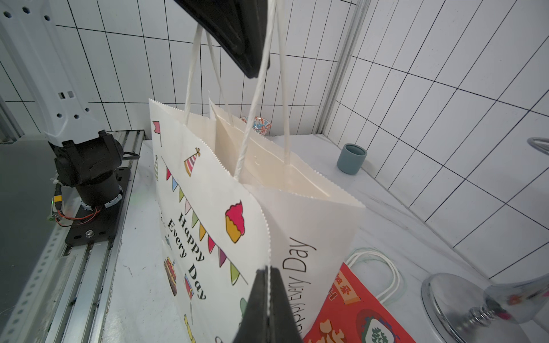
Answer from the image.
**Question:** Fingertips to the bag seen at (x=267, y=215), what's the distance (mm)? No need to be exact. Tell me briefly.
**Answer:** Close to 31 millimeters.

